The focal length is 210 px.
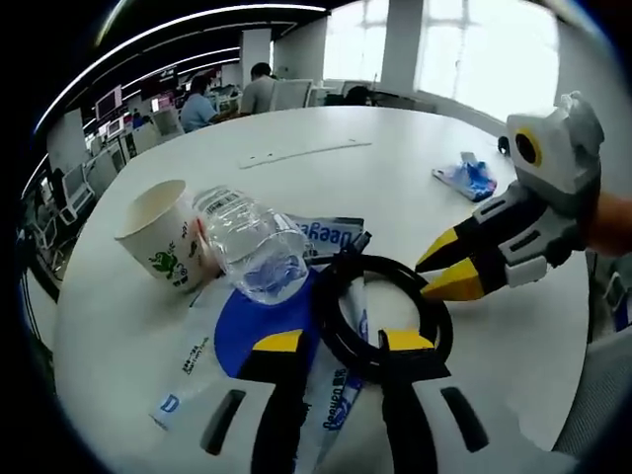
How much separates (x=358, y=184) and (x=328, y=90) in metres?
3.147

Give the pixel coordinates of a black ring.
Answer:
[441,318]

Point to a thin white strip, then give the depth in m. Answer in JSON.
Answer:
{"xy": [301, 153], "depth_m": 0.368}

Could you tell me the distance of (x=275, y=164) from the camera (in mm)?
330

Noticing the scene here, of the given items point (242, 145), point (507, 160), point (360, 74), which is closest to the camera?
point (242, 145)

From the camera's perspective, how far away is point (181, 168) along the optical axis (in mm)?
340

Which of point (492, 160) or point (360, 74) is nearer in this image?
point (492, 160)

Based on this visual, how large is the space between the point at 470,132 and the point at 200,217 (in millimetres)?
1317

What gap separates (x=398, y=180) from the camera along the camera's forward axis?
31.0 cm

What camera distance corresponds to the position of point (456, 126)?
0.932 metres

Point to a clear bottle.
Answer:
(252, 247)

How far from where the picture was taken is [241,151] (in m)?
0.382

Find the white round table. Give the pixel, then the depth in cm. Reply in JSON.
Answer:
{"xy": [296, 123], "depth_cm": 55.5}

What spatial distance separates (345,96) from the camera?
85.59 inches

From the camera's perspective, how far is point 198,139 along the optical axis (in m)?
0.499

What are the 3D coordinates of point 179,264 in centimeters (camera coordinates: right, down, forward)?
(-12.1, 1.6, 12.7)

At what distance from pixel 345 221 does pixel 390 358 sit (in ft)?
0.421

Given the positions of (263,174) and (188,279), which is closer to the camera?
(188,279)

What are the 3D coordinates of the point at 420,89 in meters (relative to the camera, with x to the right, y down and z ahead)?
(1.092, -2.017, 2.022)

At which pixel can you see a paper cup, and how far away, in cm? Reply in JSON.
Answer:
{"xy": [163, 237], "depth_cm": 10.6}

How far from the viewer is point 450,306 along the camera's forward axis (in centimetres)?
15.7

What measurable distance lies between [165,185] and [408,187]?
0.308 m

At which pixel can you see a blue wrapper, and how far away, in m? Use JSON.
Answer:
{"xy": [466, 180], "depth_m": 0.285}
